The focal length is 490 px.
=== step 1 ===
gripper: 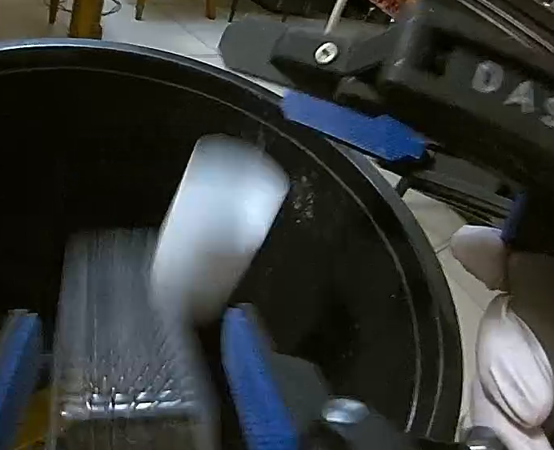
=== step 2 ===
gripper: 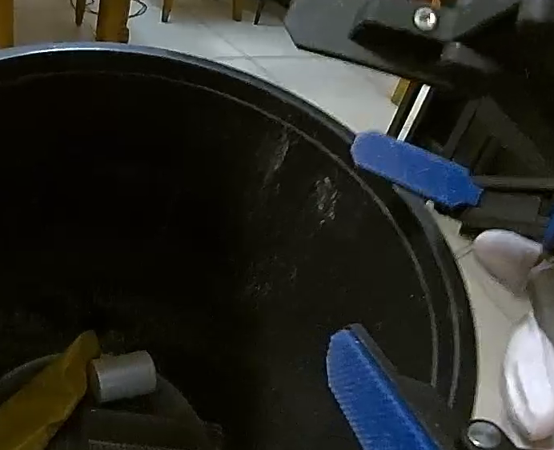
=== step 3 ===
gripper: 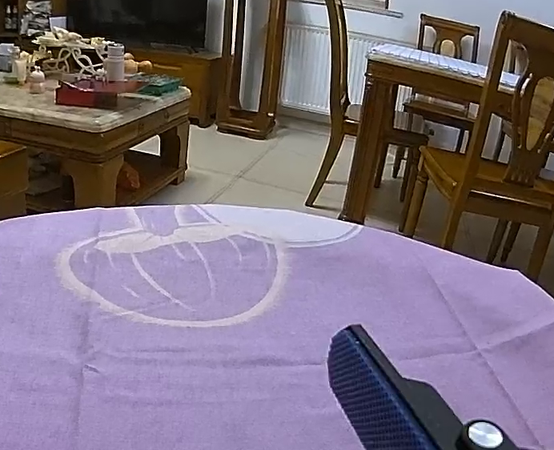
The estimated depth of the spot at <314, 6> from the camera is 3.27 meters.
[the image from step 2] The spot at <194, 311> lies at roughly 0.35 meters from the camera.
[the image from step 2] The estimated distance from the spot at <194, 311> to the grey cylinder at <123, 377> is 0.08 meters.
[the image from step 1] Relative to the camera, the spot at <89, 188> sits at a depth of 0.27 meters.
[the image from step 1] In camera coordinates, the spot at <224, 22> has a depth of 2.50 meters.
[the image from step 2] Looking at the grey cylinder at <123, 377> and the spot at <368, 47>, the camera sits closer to the spot at <368, 47>.
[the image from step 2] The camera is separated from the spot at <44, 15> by 1.87 meters.
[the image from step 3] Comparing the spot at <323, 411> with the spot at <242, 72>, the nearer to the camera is the spot at <323, 411>.
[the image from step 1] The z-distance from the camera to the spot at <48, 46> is 0.22 meters.
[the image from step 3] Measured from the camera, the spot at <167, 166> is 2.27 meters away.
